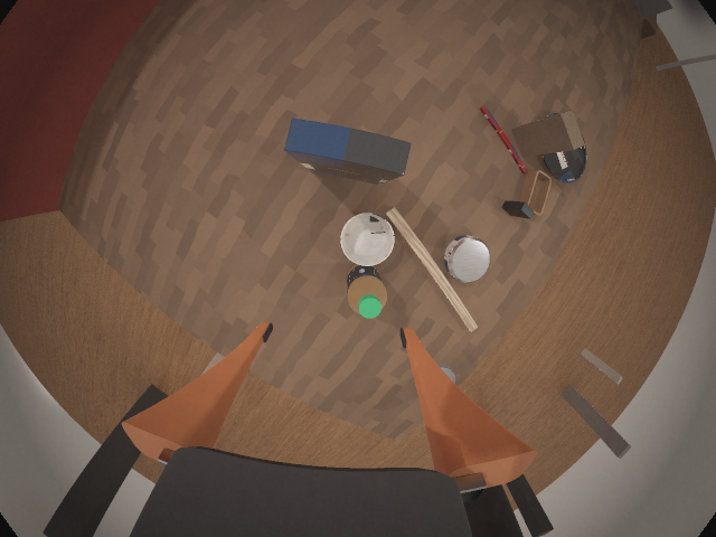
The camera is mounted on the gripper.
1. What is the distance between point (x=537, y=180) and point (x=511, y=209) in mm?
113 mm
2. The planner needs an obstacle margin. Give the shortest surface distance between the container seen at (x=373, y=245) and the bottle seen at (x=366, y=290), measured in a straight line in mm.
7 mm
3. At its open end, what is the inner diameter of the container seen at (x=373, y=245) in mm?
81 mm
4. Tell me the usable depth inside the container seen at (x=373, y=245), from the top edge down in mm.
44 mm
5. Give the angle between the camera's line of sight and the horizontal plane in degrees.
75 deg
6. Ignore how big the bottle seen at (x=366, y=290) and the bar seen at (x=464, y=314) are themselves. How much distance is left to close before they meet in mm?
72 mm
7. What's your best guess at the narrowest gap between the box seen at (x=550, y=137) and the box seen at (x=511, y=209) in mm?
101 mm
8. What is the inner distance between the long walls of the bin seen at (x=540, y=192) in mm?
36 mm
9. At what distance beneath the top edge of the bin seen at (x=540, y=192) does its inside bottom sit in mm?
27 mm
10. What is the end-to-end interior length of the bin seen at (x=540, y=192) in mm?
77 mm
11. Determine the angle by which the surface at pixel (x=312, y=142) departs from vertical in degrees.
90 deg
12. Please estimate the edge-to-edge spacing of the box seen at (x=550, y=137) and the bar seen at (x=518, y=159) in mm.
11 mm
